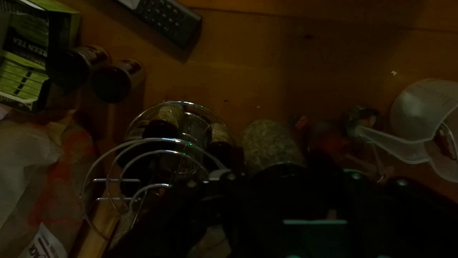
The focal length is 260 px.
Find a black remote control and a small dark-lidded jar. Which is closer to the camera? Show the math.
Black remote control: at (167, 16), depth ≈ 35.6 cm
Small dark-lidded jar: at (116, 79), depth ≈ 32.1 cm
Comparison: 32.1 < 35.6
Closer to the camera: small dark-lidded jar
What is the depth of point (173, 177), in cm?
36.1
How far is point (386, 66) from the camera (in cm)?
41.6
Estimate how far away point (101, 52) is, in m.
0.37
